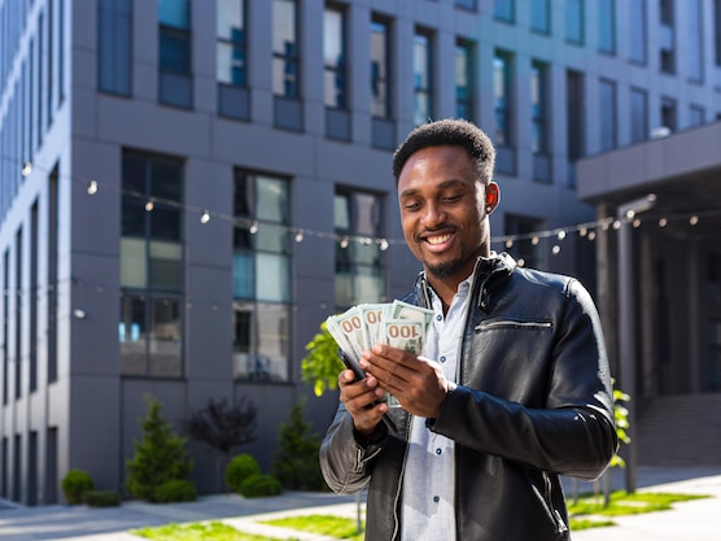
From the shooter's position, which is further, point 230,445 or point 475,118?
point 475,118

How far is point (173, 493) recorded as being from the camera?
71.9ft

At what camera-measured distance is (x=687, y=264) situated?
36746 millimetres

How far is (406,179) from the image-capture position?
7.81 ft

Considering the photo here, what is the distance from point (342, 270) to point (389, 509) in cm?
2543

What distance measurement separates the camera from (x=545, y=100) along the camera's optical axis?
33032mm

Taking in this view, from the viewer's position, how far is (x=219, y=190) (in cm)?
2571

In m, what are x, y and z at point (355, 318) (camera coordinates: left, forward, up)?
(0.01, 2.16, -0.11)

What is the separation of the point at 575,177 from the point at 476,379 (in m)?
31.9

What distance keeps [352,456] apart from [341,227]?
2567cm

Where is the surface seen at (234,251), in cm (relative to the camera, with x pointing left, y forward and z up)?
(337, 2598, 52)

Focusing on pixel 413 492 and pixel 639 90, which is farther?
pixel 639 90

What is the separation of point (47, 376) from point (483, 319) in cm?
2576

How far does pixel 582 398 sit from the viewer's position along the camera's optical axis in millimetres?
2119

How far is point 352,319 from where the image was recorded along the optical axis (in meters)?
2.16

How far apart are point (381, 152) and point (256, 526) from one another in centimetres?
1574

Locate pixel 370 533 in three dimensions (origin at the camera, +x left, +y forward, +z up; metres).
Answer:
(-0.02, 2.37, -0.64)

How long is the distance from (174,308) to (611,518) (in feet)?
45.8

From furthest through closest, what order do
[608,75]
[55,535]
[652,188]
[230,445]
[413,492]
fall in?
[608,75] → [652,188] → [230,445] → [55,535] → [413,492]

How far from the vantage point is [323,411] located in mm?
26707

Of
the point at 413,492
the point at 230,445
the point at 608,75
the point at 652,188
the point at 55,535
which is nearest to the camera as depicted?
the point at 413,492

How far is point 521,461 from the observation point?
2093mm

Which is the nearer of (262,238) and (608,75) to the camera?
(262,238)
